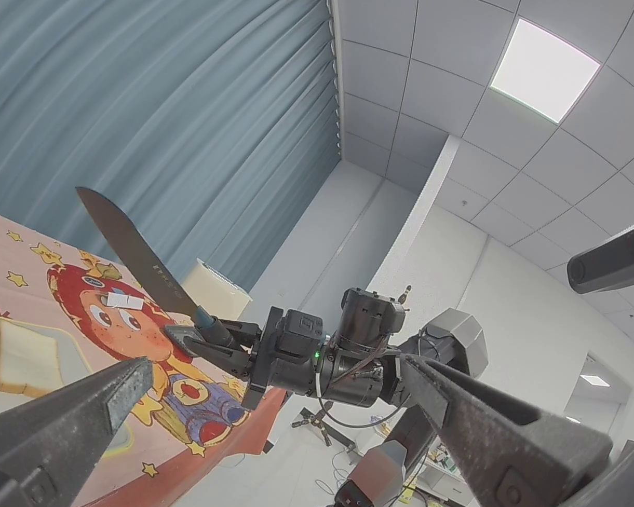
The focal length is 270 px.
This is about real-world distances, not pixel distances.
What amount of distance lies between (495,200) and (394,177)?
3.962 ft

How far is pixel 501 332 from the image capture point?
2.797m

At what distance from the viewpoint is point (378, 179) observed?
3.445m

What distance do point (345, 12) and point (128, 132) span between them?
1.808 metres

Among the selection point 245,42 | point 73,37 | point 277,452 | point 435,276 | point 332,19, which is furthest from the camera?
point 435,276

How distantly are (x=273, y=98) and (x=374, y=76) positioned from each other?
1003 millimetres

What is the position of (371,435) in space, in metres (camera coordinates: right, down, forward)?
(0.578, 1.772, 2.403)

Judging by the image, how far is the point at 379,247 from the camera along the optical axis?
321.6 cm

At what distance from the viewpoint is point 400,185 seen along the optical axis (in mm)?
3339

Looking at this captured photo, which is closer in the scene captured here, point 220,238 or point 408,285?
point 220,238

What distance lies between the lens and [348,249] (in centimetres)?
323.0

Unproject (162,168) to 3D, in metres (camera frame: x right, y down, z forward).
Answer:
(-0.788, -0.436, 1.199)

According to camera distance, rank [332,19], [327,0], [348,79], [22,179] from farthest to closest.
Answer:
[348,79], [332,19], [327,0], [22,179]

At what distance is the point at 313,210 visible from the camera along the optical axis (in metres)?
3.366

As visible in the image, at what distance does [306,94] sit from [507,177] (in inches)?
76.13

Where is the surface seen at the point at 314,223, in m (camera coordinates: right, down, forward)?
(-0.029, -0.368, 3.325)

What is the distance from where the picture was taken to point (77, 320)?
12.63 inches

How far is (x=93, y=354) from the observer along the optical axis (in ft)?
0.957

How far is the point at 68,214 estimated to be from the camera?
842 millimetres

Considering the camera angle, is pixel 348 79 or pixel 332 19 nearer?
pixel 332 19

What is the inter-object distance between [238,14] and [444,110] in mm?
1748

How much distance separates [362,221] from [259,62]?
2265 mm

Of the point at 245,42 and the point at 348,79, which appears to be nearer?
the point at 245,42
